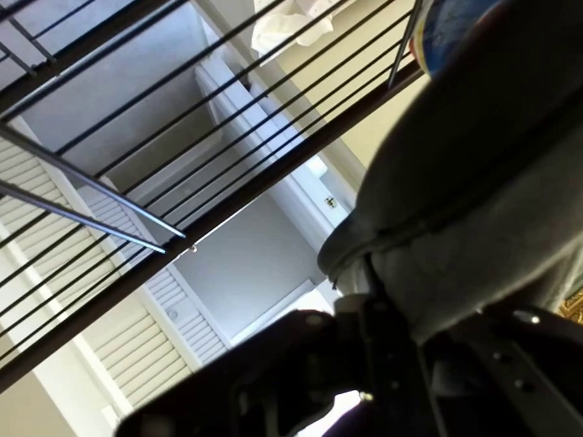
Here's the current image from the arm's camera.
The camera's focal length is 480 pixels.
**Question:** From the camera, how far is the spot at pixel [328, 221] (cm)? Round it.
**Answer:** 213

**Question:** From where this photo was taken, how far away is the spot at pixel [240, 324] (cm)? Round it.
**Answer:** 262

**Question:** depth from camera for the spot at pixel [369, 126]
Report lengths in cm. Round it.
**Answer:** 119

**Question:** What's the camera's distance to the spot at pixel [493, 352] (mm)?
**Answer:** 97

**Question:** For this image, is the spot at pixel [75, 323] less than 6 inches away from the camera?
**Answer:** no

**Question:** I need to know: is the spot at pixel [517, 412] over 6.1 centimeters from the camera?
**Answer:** yes

